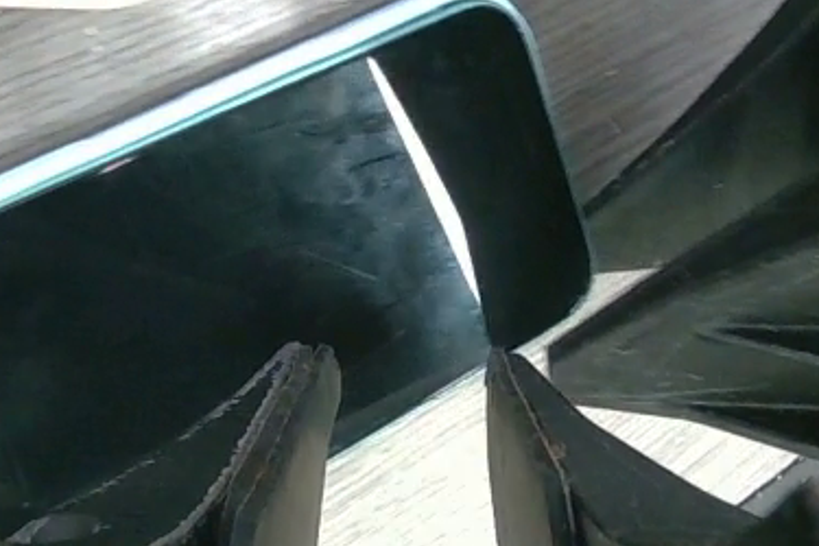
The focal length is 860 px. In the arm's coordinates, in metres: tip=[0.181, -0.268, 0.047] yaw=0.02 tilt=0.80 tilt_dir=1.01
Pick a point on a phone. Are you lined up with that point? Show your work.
Phone: pixel (361, 197)
Spot straight below the gripper: (341, 327)
Gap right in the picture ≈ 0.005 m
Gap up in the picture ≈ 0.026 m
Picture right, in the arm's axes = (cos(yaw), sin(yaw)) = (cos(0.02), sin(0.02)) = (1.000, 0.020)
Picture up, in the arm's axes = (-sin(yaw), cos(yaw)) = (-0.020, 1.000)
Move = gap right * picture right + gap up * picture up = 0.005 * (1.000, 0.020) + 0.026 * (-0.020, 1.000) = (0.004, 0.026) m
New position = tip + move = (0.181, -0.268) + (0.004, 0.026) = (0.185, -0.242) m
Length of the move = sqrt(0.004^2 + 0.026^2) = 0.026 m
Lined up (within 0.02 m)? 0.026 >= 0.02, so no
